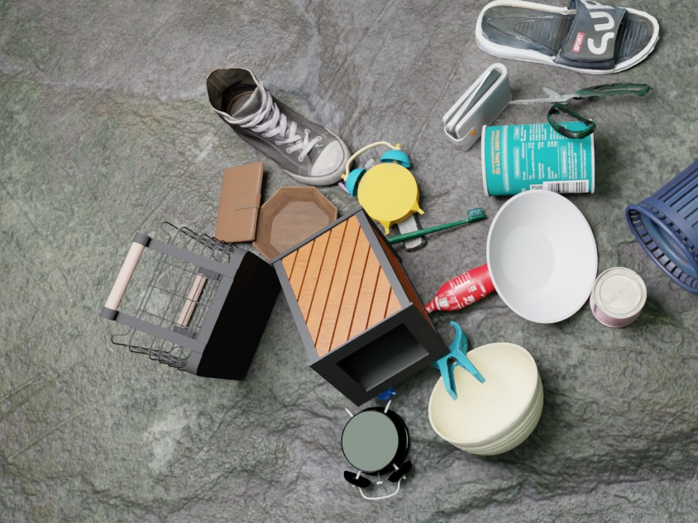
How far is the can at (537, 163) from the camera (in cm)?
103.0
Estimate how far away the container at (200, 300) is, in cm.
100.0
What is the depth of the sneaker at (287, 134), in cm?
111.0
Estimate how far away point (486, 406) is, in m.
0.92
